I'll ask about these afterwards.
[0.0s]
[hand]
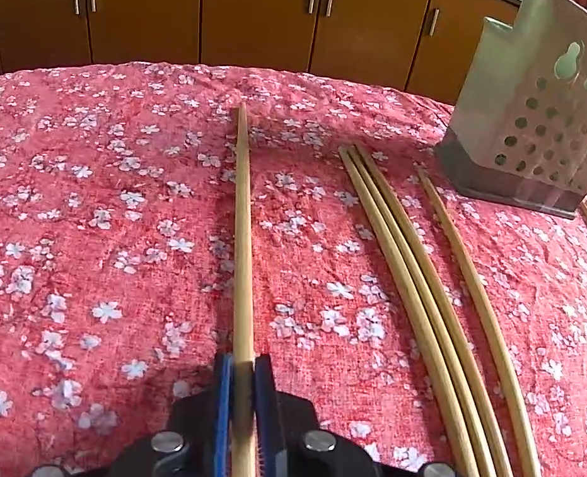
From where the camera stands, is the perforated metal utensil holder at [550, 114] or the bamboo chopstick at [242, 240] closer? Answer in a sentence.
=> Checking the perforated metal utensil holder at [550, 114] against the bamboo chopstick at [242, 240], the one with less depth is the bamboo chopstick.
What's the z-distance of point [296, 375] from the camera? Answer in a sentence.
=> The distance from the camera to point [296, 375] is 132mm.
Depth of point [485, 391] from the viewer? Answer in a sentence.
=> From the lens, point [485, 391] is about 134mm away.
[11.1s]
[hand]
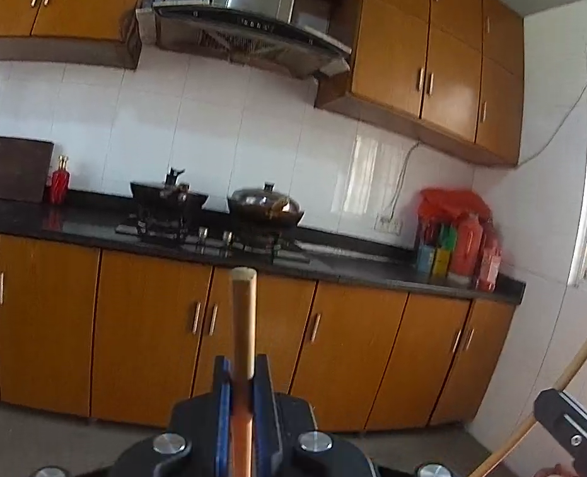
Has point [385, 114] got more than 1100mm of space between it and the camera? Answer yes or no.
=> Yes
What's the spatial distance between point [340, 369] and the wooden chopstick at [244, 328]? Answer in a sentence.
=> The vector from point [340, 369] to the wooden chopstick at [244, 328] has a length of 1511mm.
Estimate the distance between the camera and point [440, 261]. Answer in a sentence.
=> The distance between the lens and point [440, 261] is 1994mm.
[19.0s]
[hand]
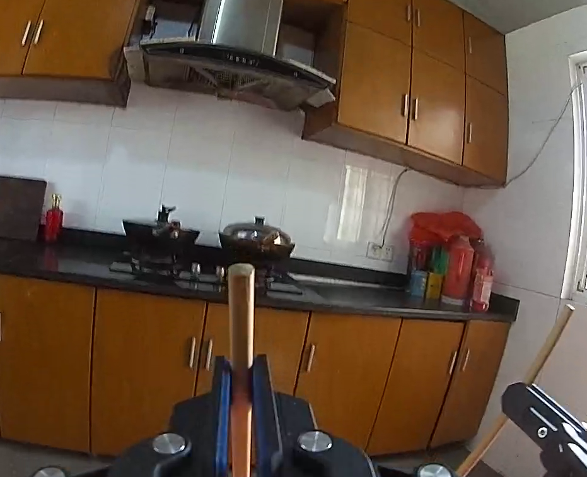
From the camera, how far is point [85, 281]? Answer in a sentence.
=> From the lens, point [85, 281] is about 1142mm away.
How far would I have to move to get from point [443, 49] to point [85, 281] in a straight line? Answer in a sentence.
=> Measured in 3D, the distance from point [443, 49] to point [85, 281] is 2015mm.
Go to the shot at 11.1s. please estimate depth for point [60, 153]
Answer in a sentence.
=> The distance from the camera to point [60, 153] comes out to 1553mm.
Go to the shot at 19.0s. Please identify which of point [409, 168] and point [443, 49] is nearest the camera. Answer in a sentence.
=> Of point [409, 168] and point [443, 49], the lower depth value goes to point [443, 49].
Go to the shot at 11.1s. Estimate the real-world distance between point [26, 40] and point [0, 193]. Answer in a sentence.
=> A string stretched from point [26, 40] to point [0, 193] would measure 717mm.
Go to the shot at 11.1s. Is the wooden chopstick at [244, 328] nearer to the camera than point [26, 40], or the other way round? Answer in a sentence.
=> For point [26, 40] versus the wooden chopstick at [244, 328], closer to the camera is the wooden chopstick at [244, 328].
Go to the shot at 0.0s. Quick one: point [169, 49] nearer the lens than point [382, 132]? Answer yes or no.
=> No
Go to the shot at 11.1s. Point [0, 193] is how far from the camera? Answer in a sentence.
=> The camera sees point [0, 193] at a depth of 1401mm.
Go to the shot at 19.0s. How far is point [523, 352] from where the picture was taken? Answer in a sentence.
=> Point [523, 352] sits 1686mm from the camera.
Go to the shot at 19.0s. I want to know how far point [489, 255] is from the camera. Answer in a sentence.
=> Relative to the camera, point [489, 255] sits at a depth of 1898mm.
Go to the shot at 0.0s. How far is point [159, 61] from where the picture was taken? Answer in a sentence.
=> By my estimate, point [159, 61] is 1196mm from the camera.
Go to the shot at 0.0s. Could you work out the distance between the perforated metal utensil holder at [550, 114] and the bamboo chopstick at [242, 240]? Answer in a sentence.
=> The perforated metal utensil holder at [550, 114] and the bamboo chopstick at [242, 240] are 199mm apart.
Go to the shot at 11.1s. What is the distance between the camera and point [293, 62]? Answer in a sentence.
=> The distance from the camera to point [293, 62] comes out to 1664mm.
